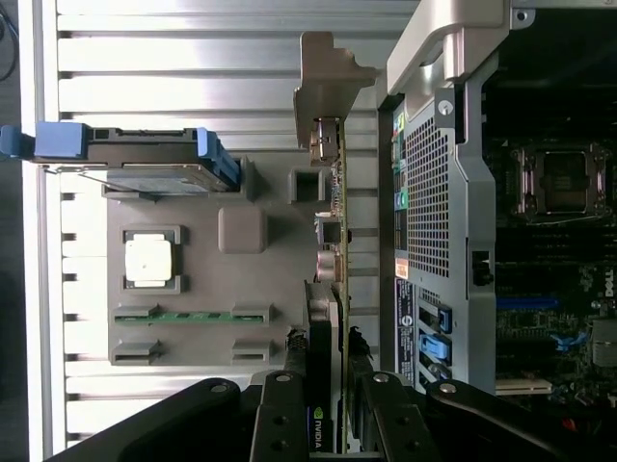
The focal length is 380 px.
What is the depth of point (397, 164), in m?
0.35
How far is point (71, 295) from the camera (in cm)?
37.4
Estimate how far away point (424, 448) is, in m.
0.07
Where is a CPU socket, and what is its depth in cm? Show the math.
Position in the image: (562, 177)
Edges: (518, 183), (604, 181)
Span in the image = sqrt((604 - 518)^2 + (183 - 181)^2) = 86 px
Real span ≈ 8.6 cm
Distance = focal length * real span / span in the image = 380 * 8.6 / 86 = 38.0 cm
